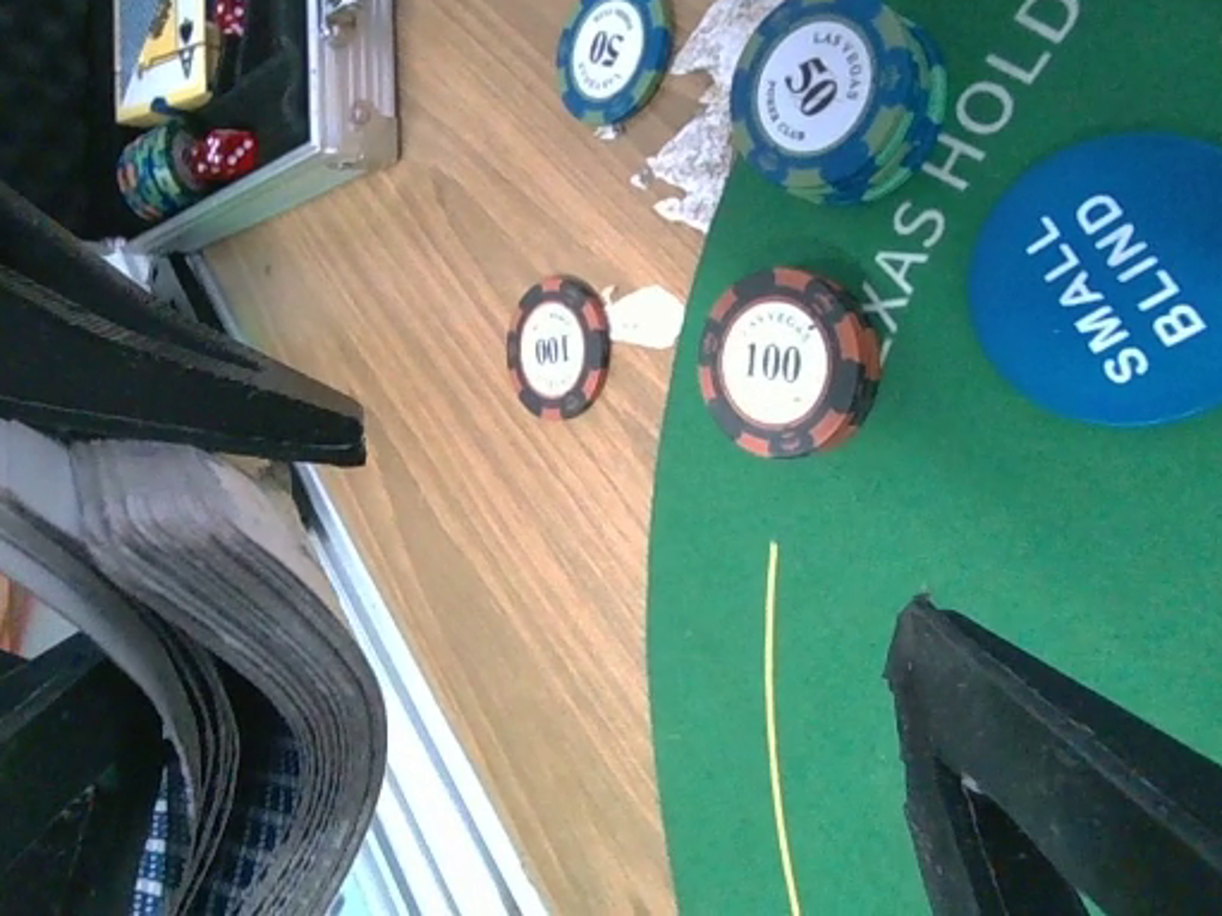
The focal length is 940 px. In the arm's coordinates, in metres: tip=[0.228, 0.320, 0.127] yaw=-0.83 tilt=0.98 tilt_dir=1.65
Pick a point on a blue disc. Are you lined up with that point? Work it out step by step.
Blue disc: at (1129, 259)
Going straight down, the gripper lands at: (1008, 551)
Error right in the image ≈ 0.024 m
Error up in the image ≈ 0.050 m
Image right, in the arm's axes = (cos(yaw), sin(yaw)) = (cos(-0.83), sin(-0.83)) = (0.675, -0.738)
Image up, in the arm's axes = (-sin(yaw), cos(yaw)) = (0.738, 0.675)
Move = error right * image right + error up * image up = 0.024 * (0.675, -0.738) + 0.050 * (0.738, 0.675) = (0.053, 0.016) m
New position = tip + move = (0.228, 0.320) + (0.053, 0.016) = (0.281, 0.336) m
Distance to move = sqrt(0.053^2 + 0.016^2) = 0.055 m
Lined up (within 0.02 m)? 0.055 >= 0.02, so no
